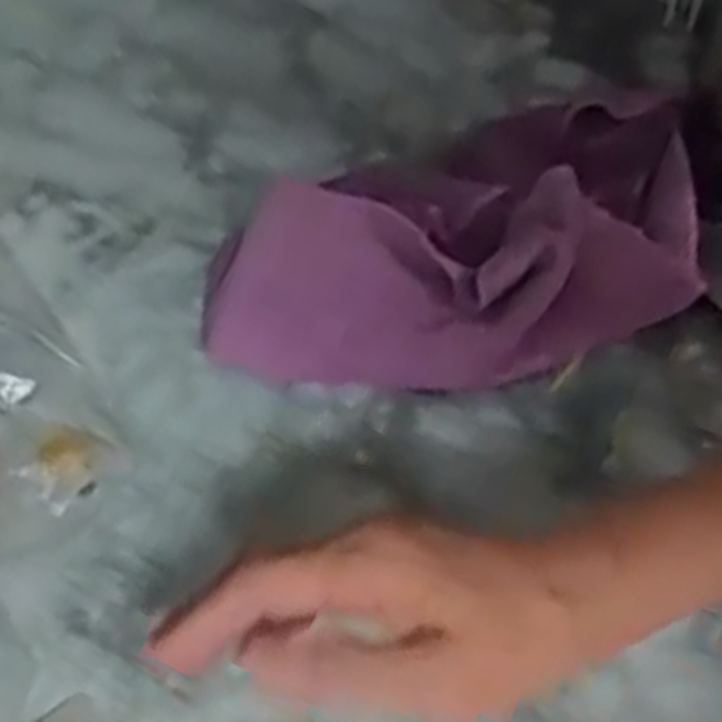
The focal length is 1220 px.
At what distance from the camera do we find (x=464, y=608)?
0.36 meters

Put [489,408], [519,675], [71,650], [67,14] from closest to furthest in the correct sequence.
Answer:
[519,675] < [71,650] < [489,408] < [67,14]

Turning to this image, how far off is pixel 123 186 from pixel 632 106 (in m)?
0.25

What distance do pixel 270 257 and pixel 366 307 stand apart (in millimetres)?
50

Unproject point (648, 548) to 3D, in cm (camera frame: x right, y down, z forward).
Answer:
(9.0, 5.9, 37.8)

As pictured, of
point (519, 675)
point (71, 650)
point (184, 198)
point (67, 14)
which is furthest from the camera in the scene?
point (67, 14)

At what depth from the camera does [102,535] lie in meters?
0.49

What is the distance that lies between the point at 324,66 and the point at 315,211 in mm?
139

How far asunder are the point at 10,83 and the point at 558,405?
1.104ft

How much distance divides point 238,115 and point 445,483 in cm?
24.0

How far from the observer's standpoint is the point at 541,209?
54.9cm

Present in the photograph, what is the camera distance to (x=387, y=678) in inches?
14.33

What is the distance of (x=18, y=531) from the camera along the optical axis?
0.49 m

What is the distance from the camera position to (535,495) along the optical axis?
505 millimetres

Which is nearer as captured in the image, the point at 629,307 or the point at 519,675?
the point at 519,675

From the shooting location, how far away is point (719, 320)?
0.55 m

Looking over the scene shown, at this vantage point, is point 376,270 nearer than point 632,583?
No

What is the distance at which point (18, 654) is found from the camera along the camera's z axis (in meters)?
0.46

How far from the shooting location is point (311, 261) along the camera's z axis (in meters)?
0.54

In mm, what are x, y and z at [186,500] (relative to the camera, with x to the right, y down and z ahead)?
(-72, 58, 501)

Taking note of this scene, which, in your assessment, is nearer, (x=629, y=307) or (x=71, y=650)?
(x=71, y=650)

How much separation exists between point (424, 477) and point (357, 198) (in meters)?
0.13

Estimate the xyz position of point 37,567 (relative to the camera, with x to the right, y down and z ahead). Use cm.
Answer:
(-12.9, 8.3, 47.9)
